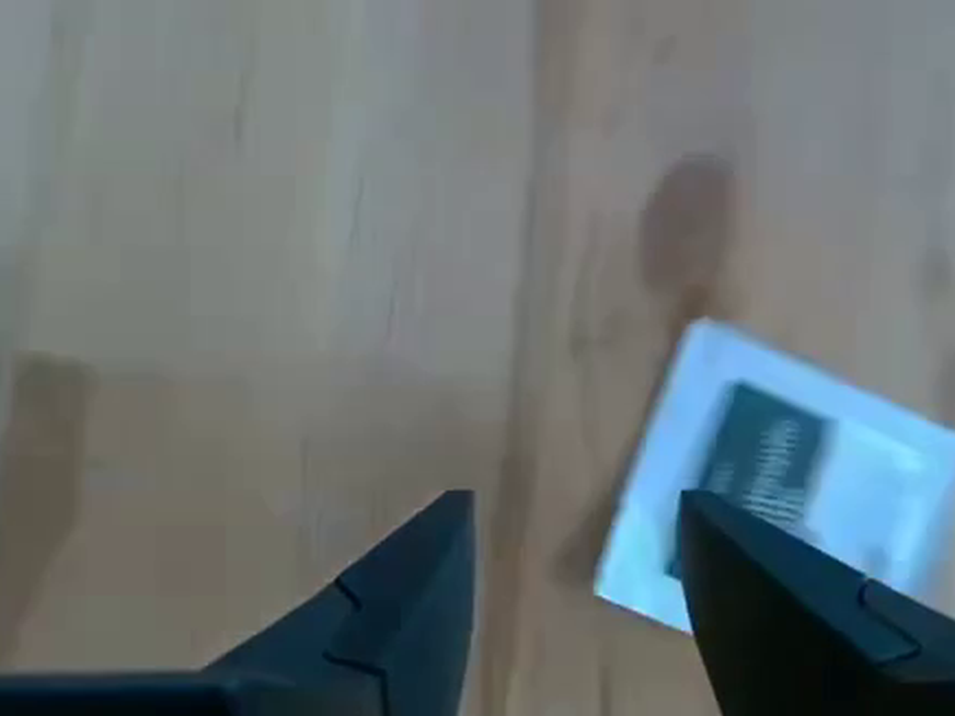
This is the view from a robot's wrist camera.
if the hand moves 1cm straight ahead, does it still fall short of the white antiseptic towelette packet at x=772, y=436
Yep

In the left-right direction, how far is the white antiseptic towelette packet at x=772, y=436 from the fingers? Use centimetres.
3.6cm right

